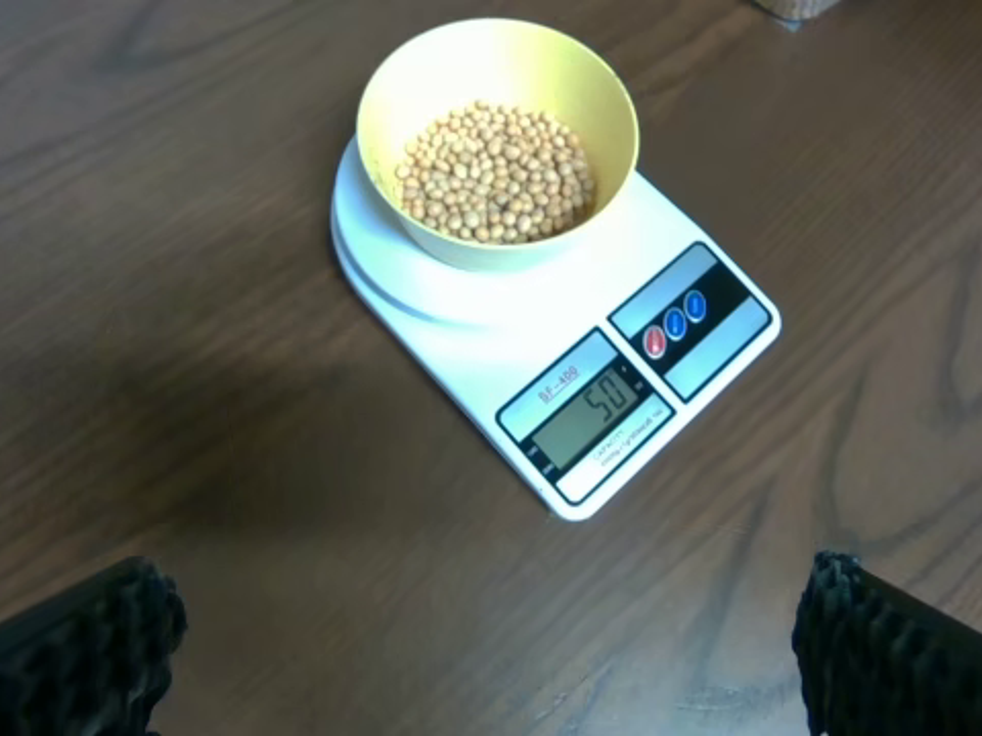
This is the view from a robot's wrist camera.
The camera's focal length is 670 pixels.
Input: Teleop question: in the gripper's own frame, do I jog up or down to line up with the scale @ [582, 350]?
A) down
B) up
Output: A
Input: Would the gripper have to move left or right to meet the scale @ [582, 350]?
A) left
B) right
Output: B
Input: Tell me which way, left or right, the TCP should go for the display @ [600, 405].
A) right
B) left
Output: A
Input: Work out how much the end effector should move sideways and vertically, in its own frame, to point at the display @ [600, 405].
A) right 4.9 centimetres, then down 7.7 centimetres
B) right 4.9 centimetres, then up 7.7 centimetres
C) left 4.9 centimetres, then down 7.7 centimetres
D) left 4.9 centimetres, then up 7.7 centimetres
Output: A
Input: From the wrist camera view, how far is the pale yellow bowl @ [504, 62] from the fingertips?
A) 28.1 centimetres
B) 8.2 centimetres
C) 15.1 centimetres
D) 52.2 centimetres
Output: A
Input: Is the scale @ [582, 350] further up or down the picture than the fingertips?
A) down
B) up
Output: B
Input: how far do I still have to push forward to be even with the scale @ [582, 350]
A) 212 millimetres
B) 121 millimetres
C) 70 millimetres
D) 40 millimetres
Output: A
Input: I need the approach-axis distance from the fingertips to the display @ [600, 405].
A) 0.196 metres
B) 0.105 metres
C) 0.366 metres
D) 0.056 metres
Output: A
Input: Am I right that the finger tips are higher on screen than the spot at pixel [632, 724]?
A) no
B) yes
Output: B
